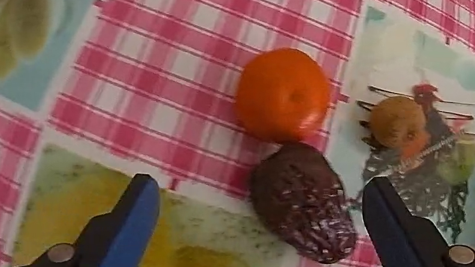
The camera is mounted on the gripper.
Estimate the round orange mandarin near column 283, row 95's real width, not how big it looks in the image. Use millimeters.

About 39 mm across.

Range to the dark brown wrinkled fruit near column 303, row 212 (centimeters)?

12.9 cm from the camera.

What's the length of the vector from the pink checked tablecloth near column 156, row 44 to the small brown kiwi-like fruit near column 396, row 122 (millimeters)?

It comes to 115 mm.

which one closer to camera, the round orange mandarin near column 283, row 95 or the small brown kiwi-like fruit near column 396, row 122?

The round orange mandarin is the nearer one.

